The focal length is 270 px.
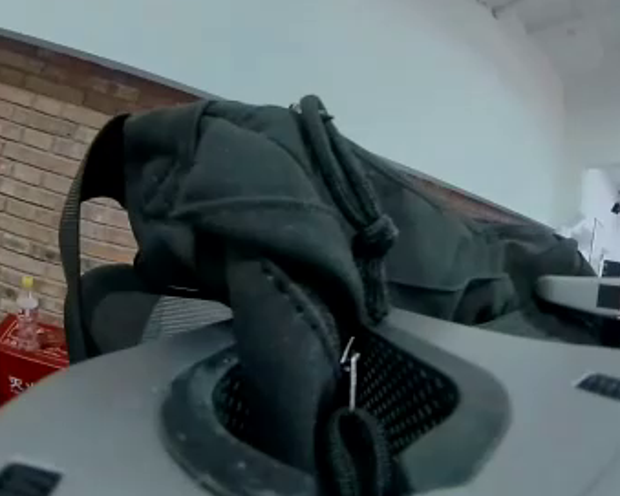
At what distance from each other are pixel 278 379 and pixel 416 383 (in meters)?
0.04

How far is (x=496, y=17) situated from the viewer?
3.752 feet

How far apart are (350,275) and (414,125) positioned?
115.9cm

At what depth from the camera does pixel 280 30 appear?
2.314 ft

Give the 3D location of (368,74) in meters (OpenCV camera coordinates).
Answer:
(0.225, -0.644, 0.883)

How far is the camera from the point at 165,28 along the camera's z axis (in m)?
0.57

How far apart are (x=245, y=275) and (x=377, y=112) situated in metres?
1.04

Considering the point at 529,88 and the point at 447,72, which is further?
the point at 529,88

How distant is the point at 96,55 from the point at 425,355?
0.93m

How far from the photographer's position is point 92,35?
49.1cm

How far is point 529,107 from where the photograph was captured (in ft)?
4.80

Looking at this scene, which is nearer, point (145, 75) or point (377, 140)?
point (145, 75)

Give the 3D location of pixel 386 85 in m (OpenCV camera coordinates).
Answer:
(0.308, -0.627, 0.928)

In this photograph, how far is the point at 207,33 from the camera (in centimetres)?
62.3

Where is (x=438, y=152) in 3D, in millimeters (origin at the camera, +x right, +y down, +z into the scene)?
(588, -410, 1130)

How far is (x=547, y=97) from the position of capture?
159.7cm

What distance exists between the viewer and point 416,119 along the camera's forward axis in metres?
1.03

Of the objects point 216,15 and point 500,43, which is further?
point 500,43

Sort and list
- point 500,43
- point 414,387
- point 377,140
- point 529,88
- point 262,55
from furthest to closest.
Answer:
point 529,88 > point 500,43 > point 377,140 > point 262,55 > point 414,387

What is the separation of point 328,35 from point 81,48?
79.9 centimetres

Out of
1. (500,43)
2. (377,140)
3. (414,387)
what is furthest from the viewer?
(500,43)

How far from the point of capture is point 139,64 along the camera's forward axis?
57.9 cm

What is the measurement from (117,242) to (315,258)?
37.17 inches
